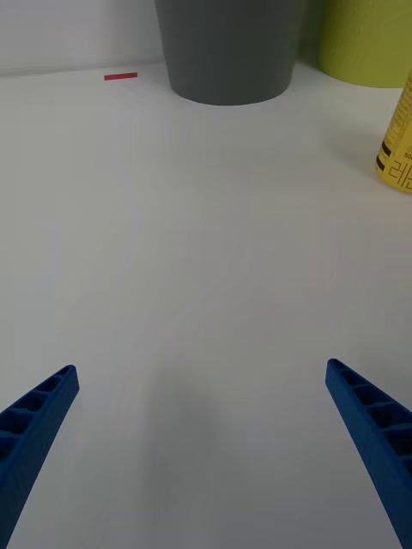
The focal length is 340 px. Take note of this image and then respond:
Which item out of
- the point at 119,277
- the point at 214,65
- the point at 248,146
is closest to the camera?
the point at 119,277

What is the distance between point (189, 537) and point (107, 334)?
0.350 ft

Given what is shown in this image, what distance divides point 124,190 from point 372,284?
0.677 feet

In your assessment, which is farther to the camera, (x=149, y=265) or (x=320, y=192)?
(x=320, y=192)

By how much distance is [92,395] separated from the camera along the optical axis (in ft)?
0.569

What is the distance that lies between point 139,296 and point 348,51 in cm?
40.5

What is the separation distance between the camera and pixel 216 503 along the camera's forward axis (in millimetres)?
142

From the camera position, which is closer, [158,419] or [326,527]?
[326,527]

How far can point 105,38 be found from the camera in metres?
0.461

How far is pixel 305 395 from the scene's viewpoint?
0.558ft

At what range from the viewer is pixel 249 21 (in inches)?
12.82

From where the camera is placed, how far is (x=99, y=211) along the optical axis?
0.889 feet

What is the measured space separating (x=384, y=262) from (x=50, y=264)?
0.750 feet

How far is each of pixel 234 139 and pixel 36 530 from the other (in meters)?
0.331

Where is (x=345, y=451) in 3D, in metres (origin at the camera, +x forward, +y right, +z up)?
(0.153, 0.064, -0.080)

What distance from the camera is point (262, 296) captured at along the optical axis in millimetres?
211

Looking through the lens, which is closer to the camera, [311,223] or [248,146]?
[311,223]

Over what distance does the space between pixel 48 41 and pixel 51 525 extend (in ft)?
1.797

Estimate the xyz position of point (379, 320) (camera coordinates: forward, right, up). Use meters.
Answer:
(0.197, 0.103, -0.026)

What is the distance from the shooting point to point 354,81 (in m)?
0.421

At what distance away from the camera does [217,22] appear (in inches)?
12.86

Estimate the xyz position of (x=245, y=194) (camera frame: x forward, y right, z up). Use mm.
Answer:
(279, 34, 68)

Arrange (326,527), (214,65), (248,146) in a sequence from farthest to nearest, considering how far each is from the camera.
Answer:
(214,65) → (248,146) → (326,527)
